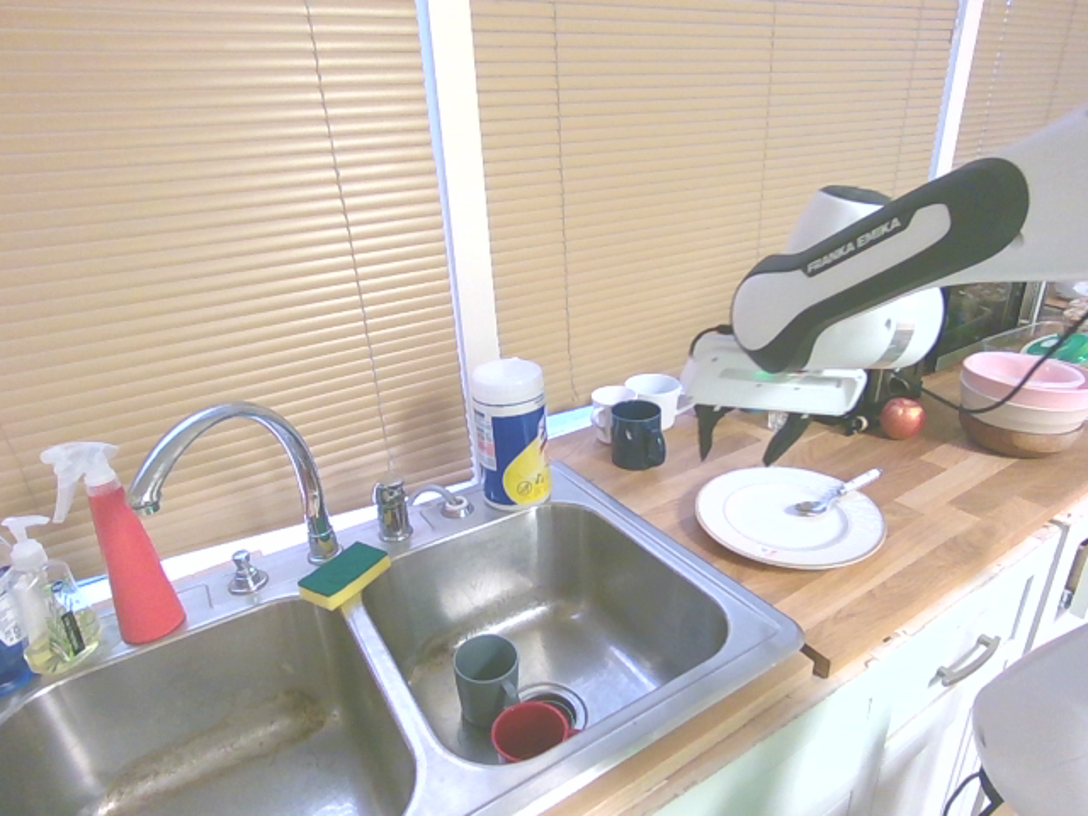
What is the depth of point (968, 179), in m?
0.407
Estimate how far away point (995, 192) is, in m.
0.393
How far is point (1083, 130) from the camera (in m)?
0.374
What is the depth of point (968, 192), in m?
0.405
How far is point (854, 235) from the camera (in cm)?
47.9
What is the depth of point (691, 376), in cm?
73.2
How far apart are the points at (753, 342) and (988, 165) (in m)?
0.208
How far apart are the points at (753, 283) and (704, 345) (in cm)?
15.8
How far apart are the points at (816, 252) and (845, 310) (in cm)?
5.4
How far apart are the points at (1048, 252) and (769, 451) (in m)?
0.465
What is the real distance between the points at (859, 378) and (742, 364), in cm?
13.0
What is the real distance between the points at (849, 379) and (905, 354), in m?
0.160
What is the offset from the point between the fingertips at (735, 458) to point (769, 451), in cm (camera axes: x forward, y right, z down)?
-0.3, 4.2, -0.9
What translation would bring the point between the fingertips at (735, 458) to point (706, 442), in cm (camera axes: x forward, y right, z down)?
-3.3, -4.4, -2.1
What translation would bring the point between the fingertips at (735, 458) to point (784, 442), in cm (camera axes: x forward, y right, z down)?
-3.1, 5.0, -2.1
